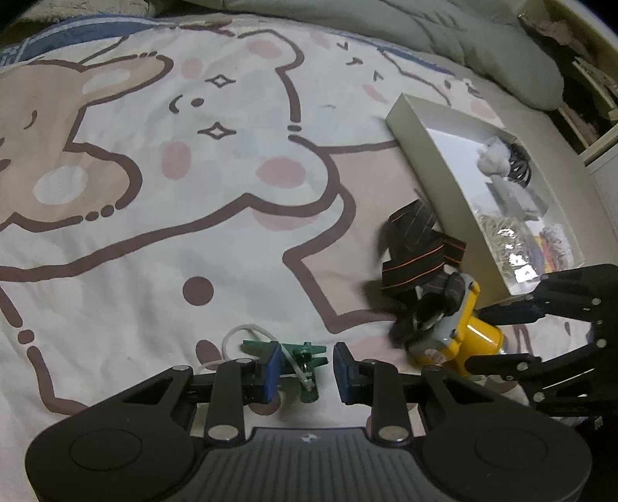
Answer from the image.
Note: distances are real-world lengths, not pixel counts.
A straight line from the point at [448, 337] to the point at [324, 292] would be 0.10 meters long.
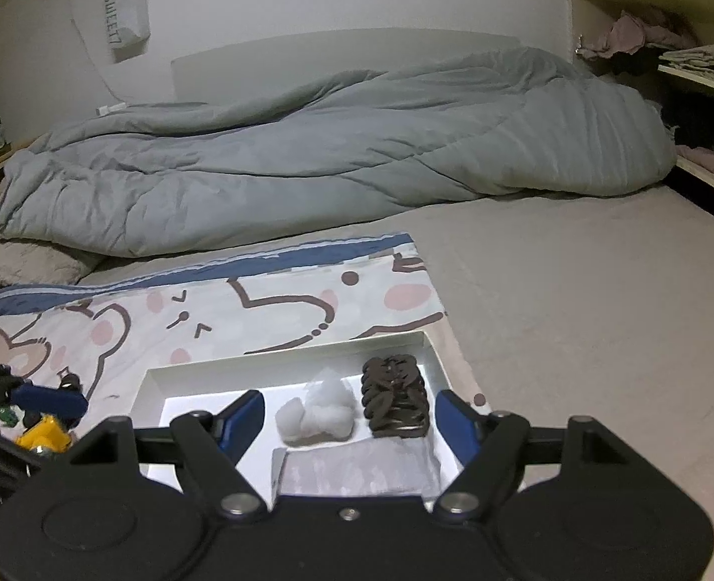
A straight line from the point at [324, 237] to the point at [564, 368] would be 0.47 meters long.
